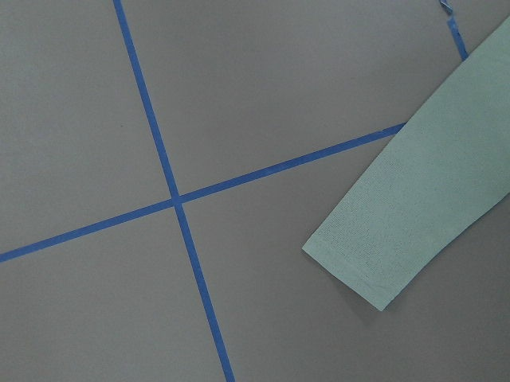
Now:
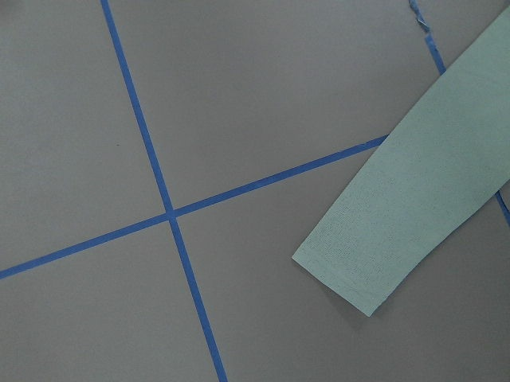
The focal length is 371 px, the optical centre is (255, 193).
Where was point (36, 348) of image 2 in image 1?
[34, 336]
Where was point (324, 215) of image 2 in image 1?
[337, 205]
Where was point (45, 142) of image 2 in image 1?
[45, 121]
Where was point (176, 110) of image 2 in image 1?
[184, 91]
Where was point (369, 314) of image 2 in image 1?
[381, 309]
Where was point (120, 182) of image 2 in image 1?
[124, 166]
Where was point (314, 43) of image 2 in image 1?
[330, 23]
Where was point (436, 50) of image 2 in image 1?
[458, 34]
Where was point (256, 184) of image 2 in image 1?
[267, 171]
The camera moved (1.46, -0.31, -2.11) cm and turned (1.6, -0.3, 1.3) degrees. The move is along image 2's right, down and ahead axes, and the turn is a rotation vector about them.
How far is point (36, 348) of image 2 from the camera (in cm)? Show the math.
Match in image 1: (34, 336)
Lens distortion: small
Corrected for the turn = (34, 336) rotated by (-1.6, 0.3, -1.3) degrees = (38, 353)
Parallax in y = 353 - 348 = 5 px, too small to triangulate
Depth ≈ 46.6 cm
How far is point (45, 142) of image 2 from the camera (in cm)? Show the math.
Match in image 1: (45, 121)
Lens distortion: small
Corrected for the turn = (45, 121) rotated by (-1.6, 0.3, -1.3) degrees = (47, 137)
Parallax in y = 137 - 142 = -5 px, too small to triangulate
Depth ≈ 50.2 cm
